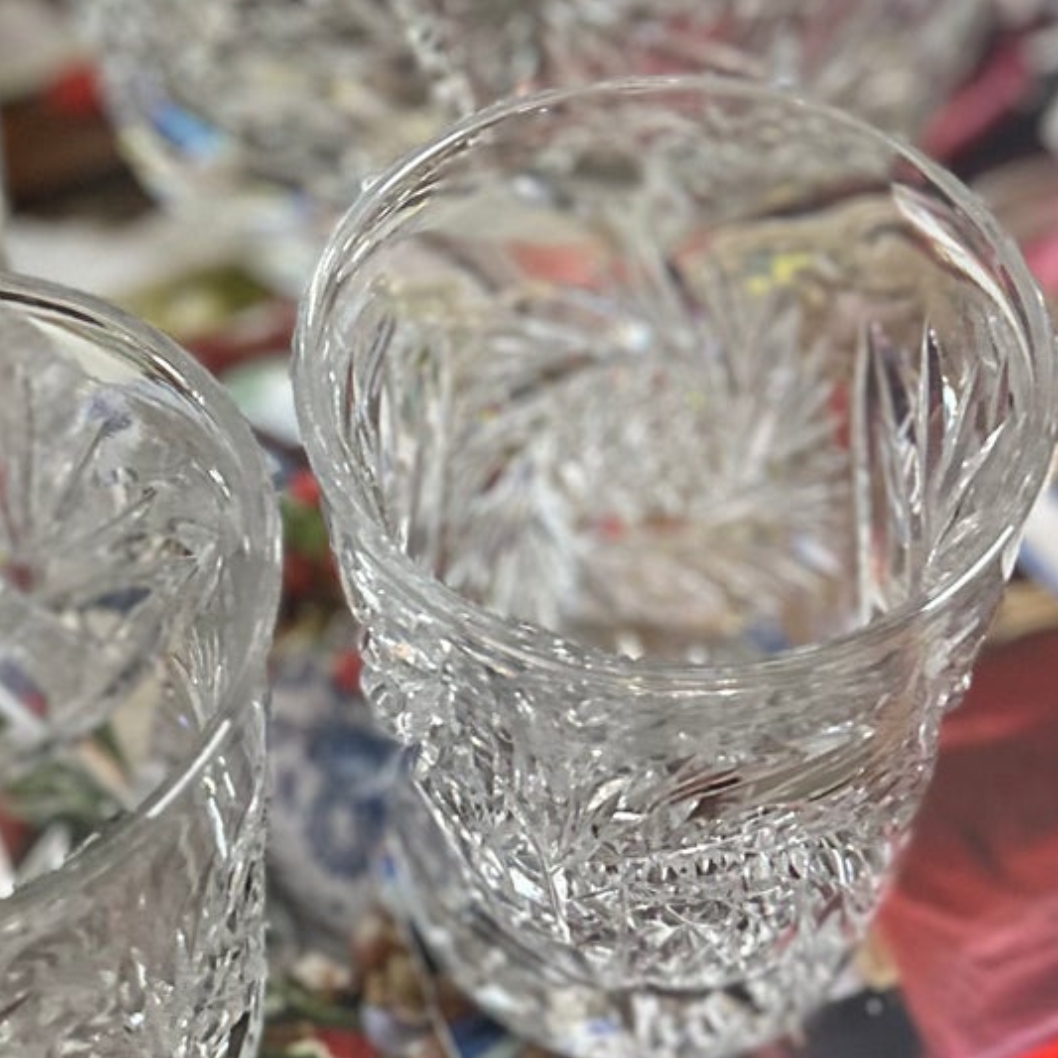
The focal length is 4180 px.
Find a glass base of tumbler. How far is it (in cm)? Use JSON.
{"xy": [582, 999], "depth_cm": 51.8}
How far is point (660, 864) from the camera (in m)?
0.49
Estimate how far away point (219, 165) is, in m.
0.61
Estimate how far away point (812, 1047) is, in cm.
52.0
